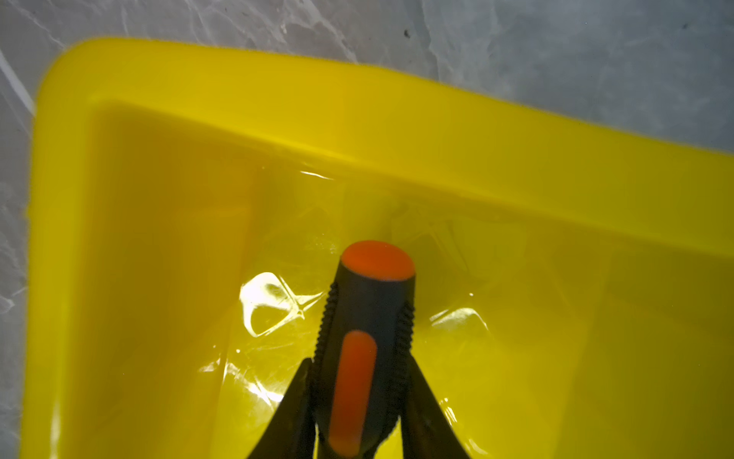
**Who is nearer to the camera, the point at (265,419) or the point at (115,268)? Answer in a sentence.**
When the point at (265,419) and the point at (115,268) are compared by distance to the camera, the closer is the point at (115,268).

**Who is nearer to the camera, the point at (349,367) or the point at (630,119)? Answer in a sentence.**
When the point at (349,367) and the point at (630,119) are compared by distance to the camera, the closer is the point at (349,367).

**How much distance separates the camera from the point at (324,34)? (in centimetres) Answer in a sentence.**
Looking through the camera, the point at (324,34) is about 11.3 cm away.

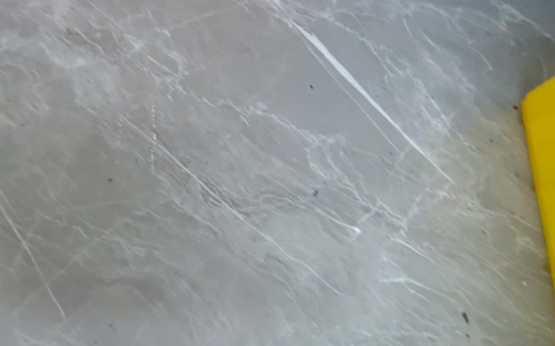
**Who is nearer to the camera, the point at (30,145) or the point at (485,49)? Answer in a sentence.**
When the point at (30,145) and the point at (485,49) are compared by distance to the camera, the closer is the point at (30,145).

**Who is nearer to the camera, the point at (306,155) or the point at (368,25)? Answer in a sentence.**
When the point at (306,155) and the point at (368,25) are compared by distance to the camera, the closer is the point at (306,155).

**How much distance separates the camera from the point at (362,1)? (in centimetres) Answer in a sentence.**
Looking through the camera, the point at (362,1) is about 32.3 cm away.

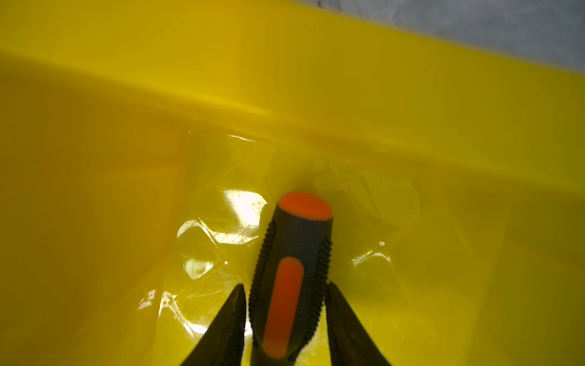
**Who is nearer to the camera, the point at (285,353) or the point at (151,312)? Answer in a sentence.**
When the point at (285,353) and the point at (151,312) are compared by distance to the camera, the closer is the point at (285,353).

**Who is nearer to the camera, the point at (253,167) or the point at (324,249)? Answer in a sentence.**
When the point at (253,167) and the point at (324,249) are compared by distance to the camera, the closer is the point at (324,249).

**How much distance separates the camera from the point at (158,354)? (in centimetres) Answer in a sentence.**
Looking through the camera, the point at (158,354) is about 11.0 cm away.

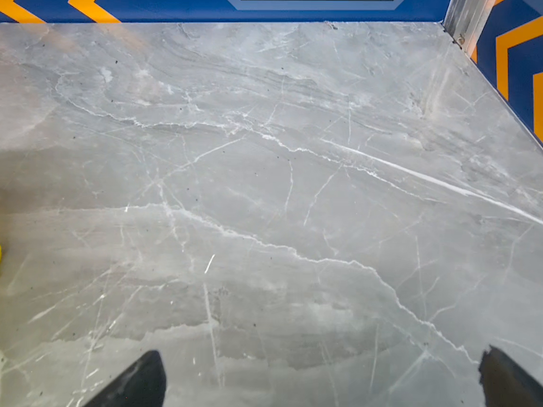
**Who is nearer to the camera, the point at (252,0) or the point at (520,402)? Answer in a sentence.**
When the point at (252,0) and the point at (520,402) are compared by distance to the camera, the closer is the point at (520,402).

**Who is nearer to the camera, the point at (145,79) or the point at (535,387)? Answer in a sentence.**
When the point at (145,79) and the point at (535,387) are compared by distance to the camera, the closer is the point at (535,387).

**How much distance separates the camera from the point at (470,337)? (in centimetres) Answer in a sentence.**
Looking through the camera, the point at (470,337) is about 16.6 cm away.

